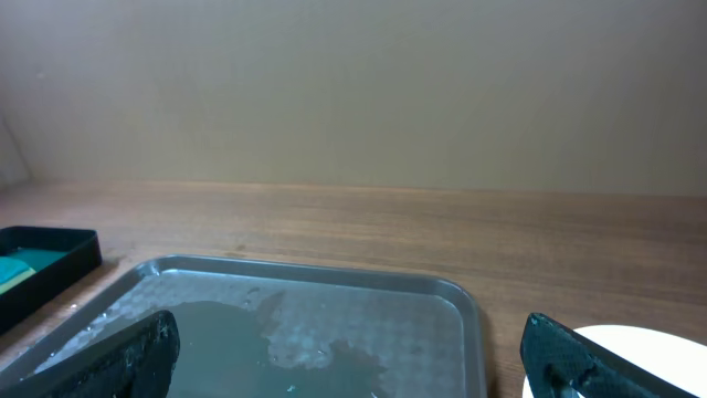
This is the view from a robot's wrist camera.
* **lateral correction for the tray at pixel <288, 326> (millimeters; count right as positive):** -61
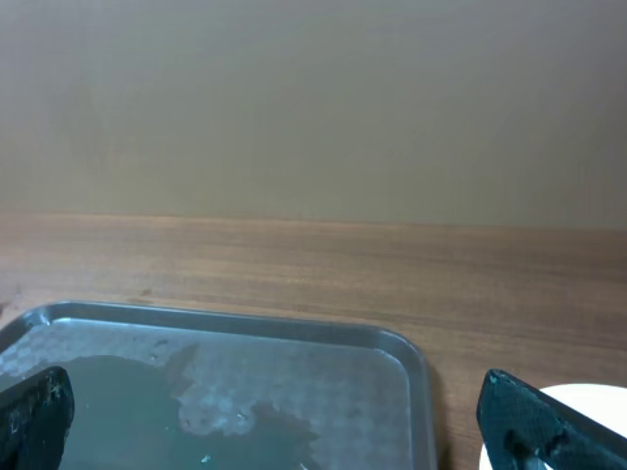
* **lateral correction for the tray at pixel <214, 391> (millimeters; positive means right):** -50
